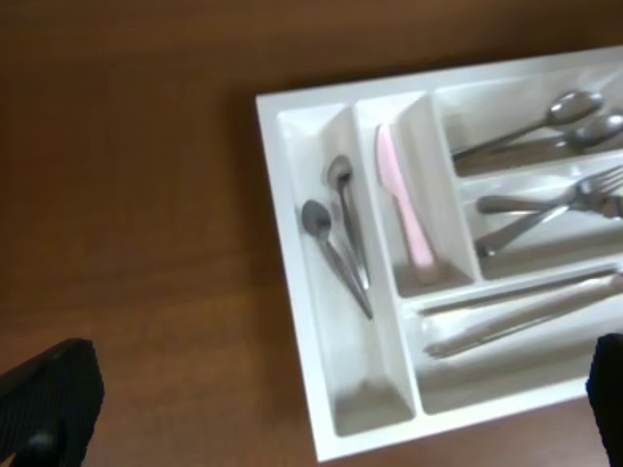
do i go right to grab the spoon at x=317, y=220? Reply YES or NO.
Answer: NO
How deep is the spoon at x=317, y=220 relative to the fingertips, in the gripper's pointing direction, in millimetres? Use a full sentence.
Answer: The along-axis distance from the fingertips to the spoon at x=317, y=220 works out to 378 mm.
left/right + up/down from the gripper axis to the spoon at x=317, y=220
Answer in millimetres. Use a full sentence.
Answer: It's 31 mm to the left and 192 mm down in the gripper's frame.
